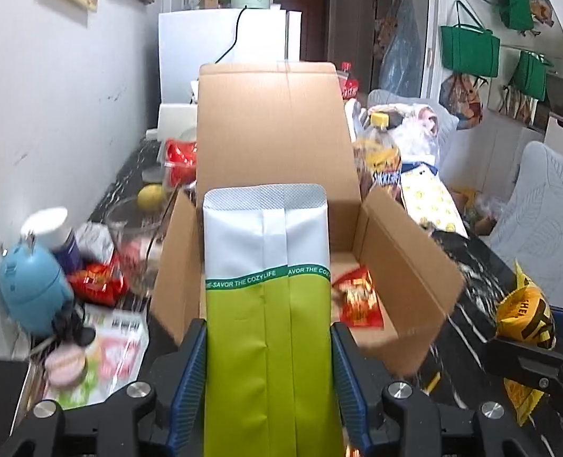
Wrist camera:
**Question:** distance from camera to the surface at (x=488, y=102)?
**Answer:** 199.5 cm

**Question:** Tell me if the surface at (x=532, y=262) is beyond 100 cm from the camera.
**Answer:** no

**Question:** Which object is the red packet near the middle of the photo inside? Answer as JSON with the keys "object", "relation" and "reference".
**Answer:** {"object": "red packet", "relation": "in", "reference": "open cardboard box"}

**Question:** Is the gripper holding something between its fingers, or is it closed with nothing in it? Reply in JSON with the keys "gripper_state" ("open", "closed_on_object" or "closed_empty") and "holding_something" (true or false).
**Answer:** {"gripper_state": "closed_on_object", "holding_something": true}

**Question:** Is the surface at (x=442, y=202) less than 30 cm out from the lens?
**Answer:** no

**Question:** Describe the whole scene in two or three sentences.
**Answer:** A cluttered dark tabletop fills much of the view, with an open cardboard box in the middle and packets, containers and bags around it. A tall packet with a pale top and a green lower part stands out in the foreground, between black gripper parts. Behind the table are a pale wall on the left and green bags hanging on the right.

**Question:** Distance of the green bag at (x=267, y=335) from the lens?
**Answer:** 10.9 cm

